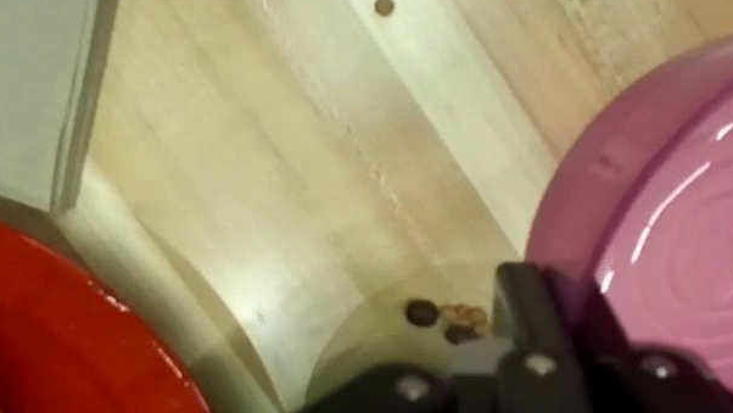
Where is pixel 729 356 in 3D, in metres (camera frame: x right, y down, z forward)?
(0.078, 0.032, 0.189)

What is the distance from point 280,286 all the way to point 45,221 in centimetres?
8.7

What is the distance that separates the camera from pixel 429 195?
286 millimetres

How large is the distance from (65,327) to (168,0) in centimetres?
11.5

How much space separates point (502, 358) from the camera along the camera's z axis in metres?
0.129

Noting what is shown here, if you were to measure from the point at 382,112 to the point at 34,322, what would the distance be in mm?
146

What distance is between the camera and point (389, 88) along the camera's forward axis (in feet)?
0.920

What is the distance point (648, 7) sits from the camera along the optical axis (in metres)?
0.260

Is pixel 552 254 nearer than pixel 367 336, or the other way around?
pixel 552 254

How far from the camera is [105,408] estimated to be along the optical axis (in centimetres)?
32.8

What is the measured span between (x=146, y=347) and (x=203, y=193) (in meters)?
0.054

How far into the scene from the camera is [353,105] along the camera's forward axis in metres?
0.284

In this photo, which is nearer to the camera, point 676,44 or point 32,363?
point 676,44

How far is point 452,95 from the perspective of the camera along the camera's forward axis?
277 millimetres

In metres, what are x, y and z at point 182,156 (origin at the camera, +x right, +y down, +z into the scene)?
(-0.061, -0.017, 0.299)

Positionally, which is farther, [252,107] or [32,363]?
[32,363]

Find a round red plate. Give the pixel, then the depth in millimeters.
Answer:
(134,389), 306 millimeters

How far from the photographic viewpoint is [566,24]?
266 mm
